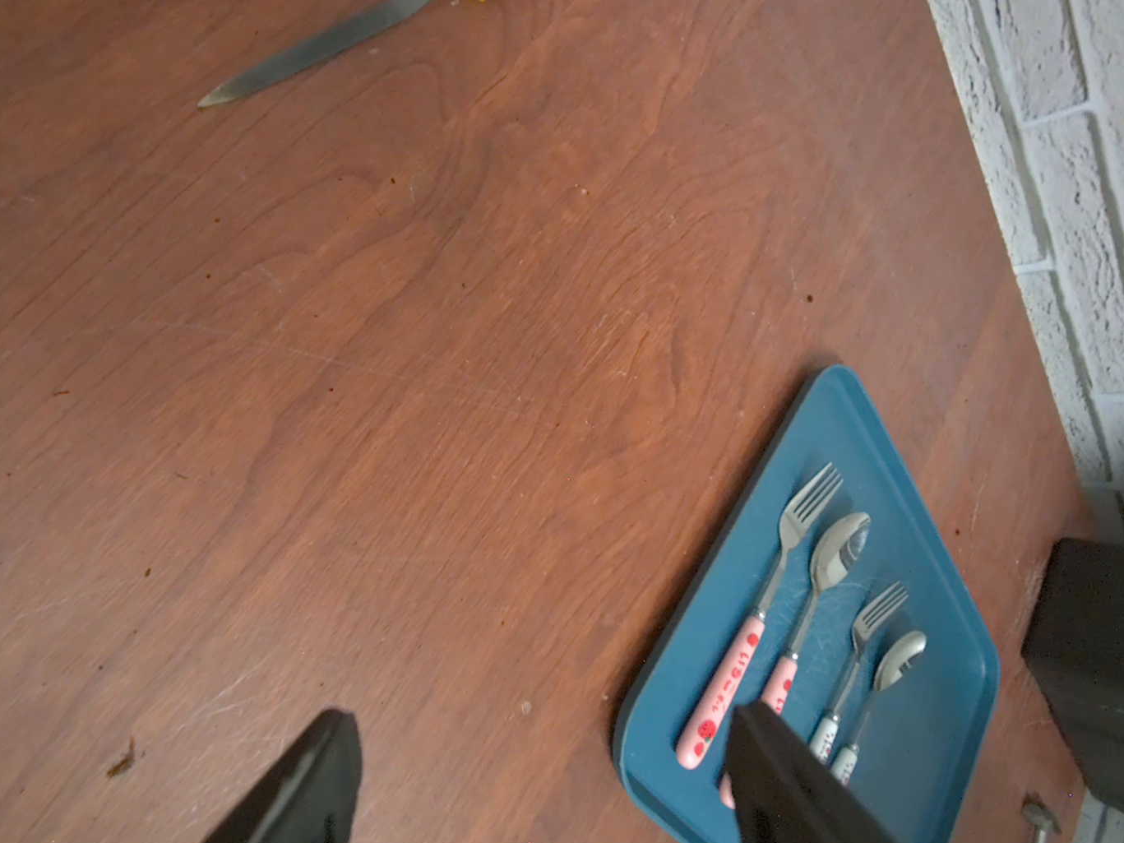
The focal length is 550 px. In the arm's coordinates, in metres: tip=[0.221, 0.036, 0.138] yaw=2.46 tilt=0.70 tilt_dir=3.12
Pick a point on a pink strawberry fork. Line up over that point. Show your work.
Pink strawberry fork: at (804, 509)
Going straight down, the gripper lands at: (351, 531)
Error right in the image ≈ 0.270 m
Error up in the image ≈ -0.026 m (measured parallel to the ground, though from here the point appears above the landing spot)
Image right, in the arm's axes = (cos(yaw), sin(yaw)) = (cos(2.46), sin(2.46)) = (-0.777, 0.630)
Image up, in the arm's axes = (-sin(yaw), cos(yaw)) = (-0.630, -0.777)
Move = error right · image right + error up · image up = 0.270 · (-0.777, 0.630) + (-0.026) · (-0.630, -0.777) = (-0.193, 0.190) m
Target = tip + move = (0.221, 0.036) + (-0.193, 0.190) = (0.028, 0.226) m
Length of the move = √((-0.193)² + 0.190²) = 0.271 m
Lined up to begin with (within 0.02 m)? 0.271 ≥ 0.02, so no
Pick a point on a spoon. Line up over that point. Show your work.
Spoon: at (908, 646)
Going straight down, the gripper lands at: (351, 531)
Error right in the image ≈ 0.377 m
Error up in the image ≈ -0.130 m
Image right, in the arm's axes = (cos(yaw), sin(yaw)) = (cos(2.46), sin(2.46)) = (-0.777, 0.630)
Image up, in the arm's axes = (-sin(yaw), cos(yaw)) = (-0.630, -0.777)
Move = error right · image right + error up · image up = 0.377 · (-0.777, 0.630) + (-0.130) · (-0.630, -0.777) = (-0.211, 0.339) m
Target = tip + move = (0.221, 0.036) + (-0.211, 0.339) = (0.010, 0.375) m
Length of the move = √((-0.211)² + 0.339²) = 0.399 m
Lined up to begin with (within 0.02 m)? 0.399 ≥ 0.02, so no
